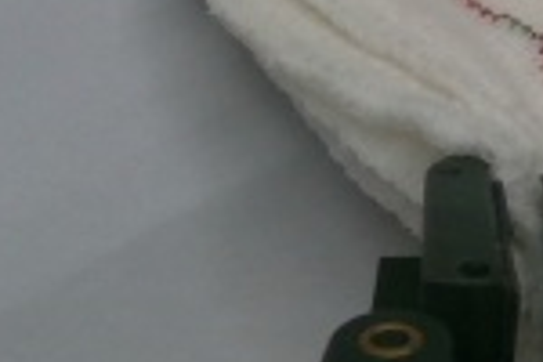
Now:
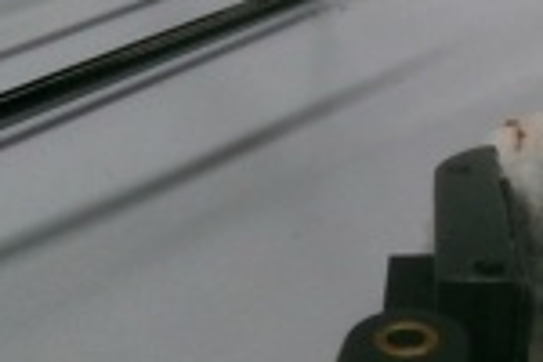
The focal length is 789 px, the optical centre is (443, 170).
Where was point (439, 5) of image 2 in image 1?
out of view
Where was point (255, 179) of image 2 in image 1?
out of view
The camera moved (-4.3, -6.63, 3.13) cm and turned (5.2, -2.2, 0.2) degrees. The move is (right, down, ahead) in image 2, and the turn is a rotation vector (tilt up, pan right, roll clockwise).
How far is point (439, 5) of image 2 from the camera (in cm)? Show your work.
In image 1: out of view, so can't triangulate
Depth by eye ≈ 17.1 cm
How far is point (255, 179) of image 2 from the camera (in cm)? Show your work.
In image 1: out of view, so can't triangulate
Depth by eye ≈ 14.1 cm
